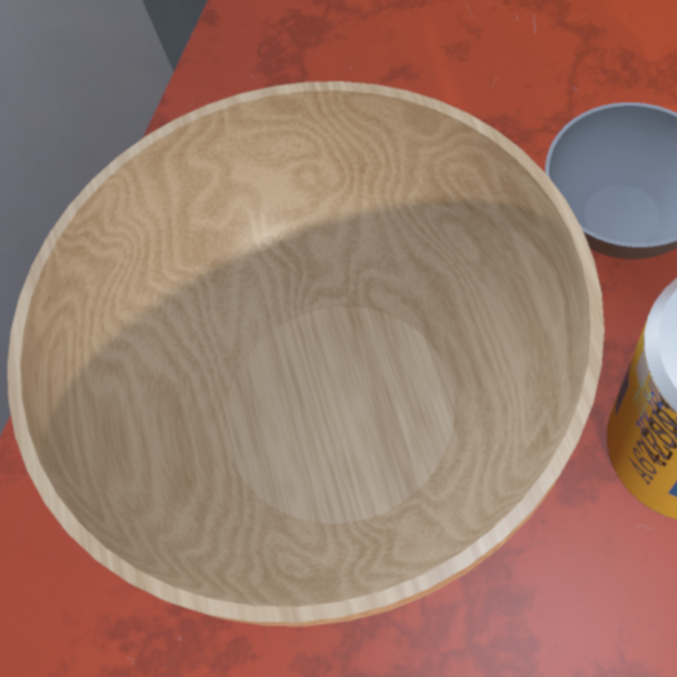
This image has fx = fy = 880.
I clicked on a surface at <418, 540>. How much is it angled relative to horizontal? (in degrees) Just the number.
51
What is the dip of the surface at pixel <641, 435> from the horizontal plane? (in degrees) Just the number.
90
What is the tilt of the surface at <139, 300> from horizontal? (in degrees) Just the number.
64
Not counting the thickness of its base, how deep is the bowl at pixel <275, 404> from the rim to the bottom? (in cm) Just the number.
10.1
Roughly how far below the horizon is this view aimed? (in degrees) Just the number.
63
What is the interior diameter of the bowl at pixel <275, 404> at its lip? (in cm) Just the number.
21.4
